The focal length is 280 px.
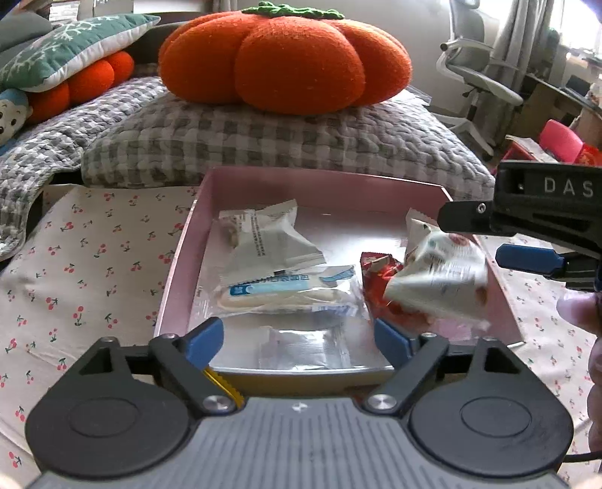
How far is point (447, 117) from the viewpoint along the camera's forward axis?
153.5cm

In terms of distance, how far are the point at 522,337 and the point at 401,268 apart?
0.381ft

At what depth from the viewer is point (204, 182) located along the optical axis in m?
0.24

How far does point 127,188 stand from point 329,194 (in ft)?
0.81

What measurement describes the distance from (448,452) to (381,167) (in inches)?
12.30

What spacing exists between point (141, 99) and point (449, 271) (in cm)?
59.6

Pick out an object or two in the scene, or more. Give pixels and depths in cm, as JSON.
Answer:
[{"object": "red packet", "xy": [376, 263], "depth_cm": 21.2}, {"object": "grey checked cushion", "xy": [286, 143], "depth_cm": 29.9}, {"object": "silver packet", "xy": [301, 350], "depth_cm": 18.0}, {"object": "white pecan snack packet", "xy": [437, 278], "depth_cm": 17.4}, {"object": "orange pumpkin plush", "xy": [290, 60], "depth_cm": 22.8}, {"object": "pink tray", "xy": [181, 260], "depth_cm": 18.4}]

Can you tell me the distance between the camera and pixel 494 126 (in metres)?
1.50

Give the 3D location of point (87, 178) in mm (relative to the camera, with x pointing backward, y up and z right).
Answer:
(-287, 105, -285)

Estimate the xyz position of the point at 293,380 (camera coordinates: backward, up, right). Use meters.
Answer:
(-0.138, -0.066, -0.003)

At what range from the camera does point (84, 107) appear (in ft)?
1.20

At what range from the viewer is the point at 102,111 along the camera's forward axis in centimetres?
36.2

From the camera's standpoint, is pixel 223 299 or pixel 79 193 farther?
pixel 79 193

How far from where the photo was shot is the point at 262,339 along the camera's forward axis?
7.31 inches

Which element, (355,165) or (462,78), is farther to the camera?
(462,78)

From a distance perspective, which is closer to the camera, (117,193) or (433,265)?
(433,265)

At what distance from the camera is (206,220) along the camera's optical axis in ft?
0.81

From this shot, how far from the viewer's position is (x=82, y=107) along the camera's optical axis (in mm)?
364
